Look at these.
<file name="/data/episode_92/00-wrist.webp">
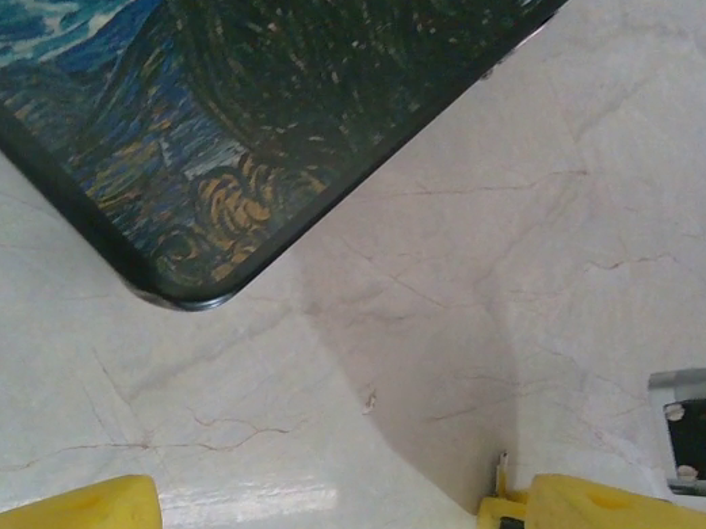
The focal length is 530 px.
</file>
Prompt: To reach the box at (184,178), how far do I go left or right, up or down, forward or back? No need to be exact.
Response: 30 mm left, 49 mm up, 32 mm forward

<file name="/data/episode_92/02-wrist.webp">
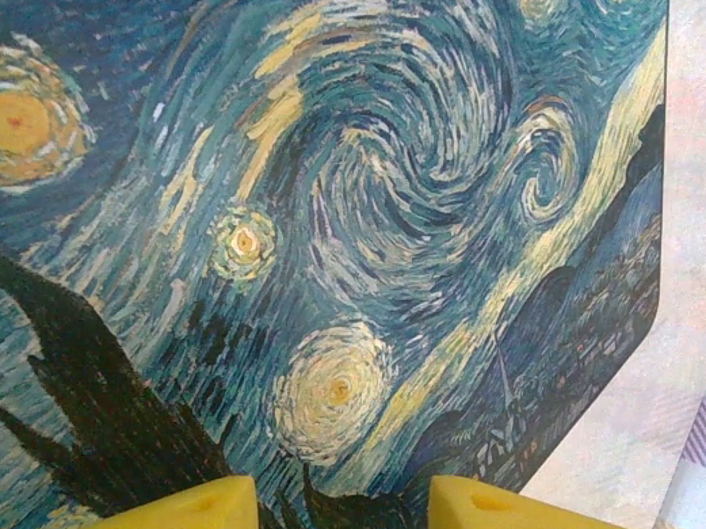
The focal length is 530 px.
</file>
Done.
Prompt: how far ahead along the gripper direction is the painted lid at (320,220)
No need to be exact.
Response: around 27 mm

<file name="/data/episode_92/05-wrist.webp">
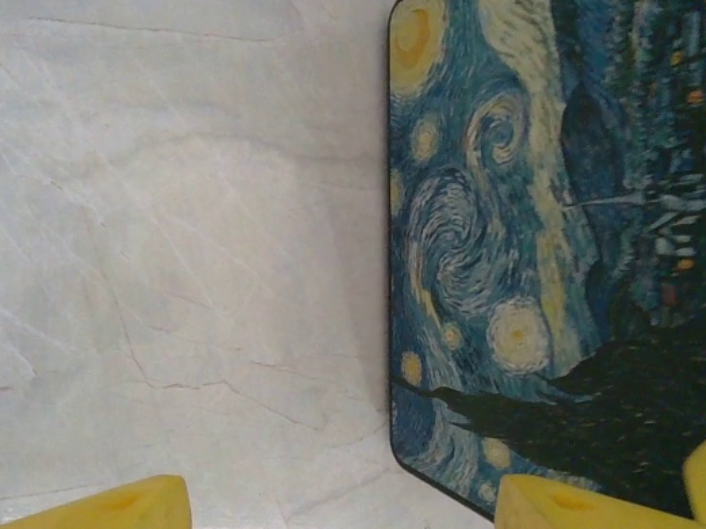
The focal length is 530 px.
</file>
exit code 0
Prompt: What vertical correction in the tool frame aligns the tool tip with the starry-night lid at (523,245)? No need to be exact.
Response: 3 mm up

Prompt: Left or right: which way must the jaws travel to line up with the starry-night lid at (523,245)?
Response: right

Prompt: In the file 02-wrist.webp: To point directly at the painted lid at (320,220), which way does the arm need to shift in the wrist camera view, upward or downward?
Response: up

